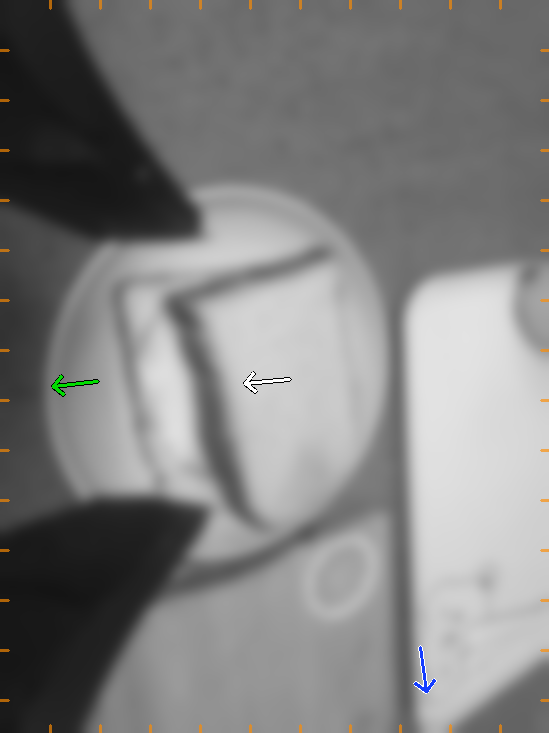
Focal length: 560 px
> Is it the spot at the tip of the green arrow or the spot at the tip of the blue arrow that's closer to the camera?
the spot at the tip of the green arrow
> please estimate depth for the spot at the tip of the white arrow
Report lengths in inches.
11.0 in
